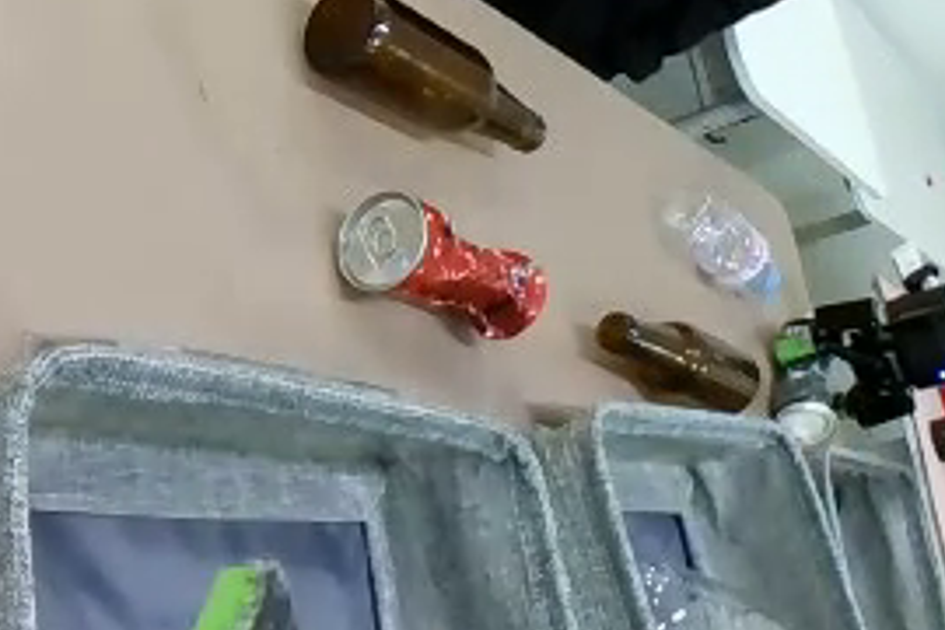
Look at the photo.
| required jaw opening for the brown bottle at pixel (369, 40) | 5 cm |
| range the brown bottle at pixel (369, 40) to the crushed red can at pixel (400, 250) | 11 cm |
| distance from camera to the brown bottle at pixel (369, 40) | 64 cm |
